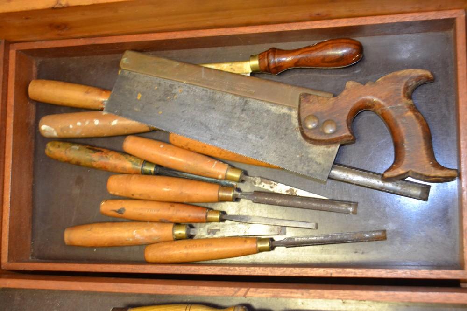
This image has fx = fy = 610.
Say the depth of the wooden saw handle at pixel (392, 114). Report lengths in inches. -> 23.7
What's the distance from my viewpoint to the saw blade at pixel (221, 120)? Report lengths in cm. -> 64.3
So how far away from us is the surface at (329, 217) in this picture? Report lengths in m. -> 0.643
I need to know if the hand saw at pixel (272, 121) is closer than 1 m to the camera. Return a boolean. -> true
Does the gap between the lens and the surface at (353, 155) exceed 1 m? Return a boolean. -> false
